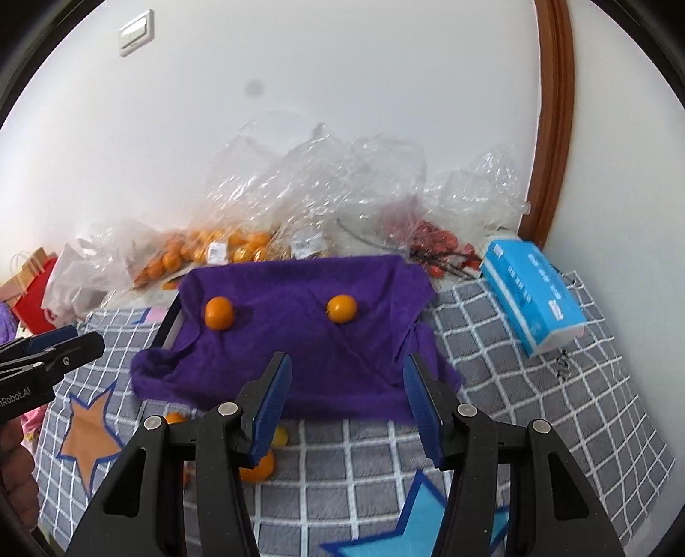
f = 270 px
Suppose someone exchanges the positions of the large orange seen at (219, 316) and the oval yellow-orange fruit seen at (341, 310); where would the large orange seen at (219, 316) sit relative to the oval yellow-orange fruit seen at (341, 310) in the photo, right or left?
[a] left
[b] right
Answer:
[b] right
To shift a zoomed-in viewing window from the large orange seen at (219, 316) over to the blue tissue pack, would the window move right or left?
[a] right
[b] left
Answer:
[a] right
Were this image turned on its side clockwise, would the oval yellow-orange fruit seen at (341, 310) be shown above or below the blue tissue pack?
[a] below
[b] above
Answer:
[b] above
